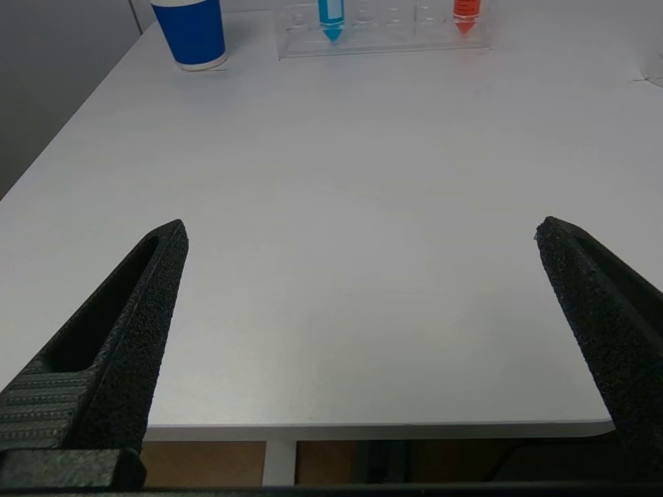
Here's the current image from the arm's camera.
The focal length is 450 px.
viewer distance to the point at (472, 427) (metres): 0.213
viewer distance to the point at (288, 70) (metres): 0.492
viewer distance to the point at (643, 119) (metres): 0.384
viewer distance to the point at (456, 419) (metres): 0.215
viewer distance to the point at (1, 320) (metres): 0.279
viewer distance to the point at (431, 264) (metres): 0.285
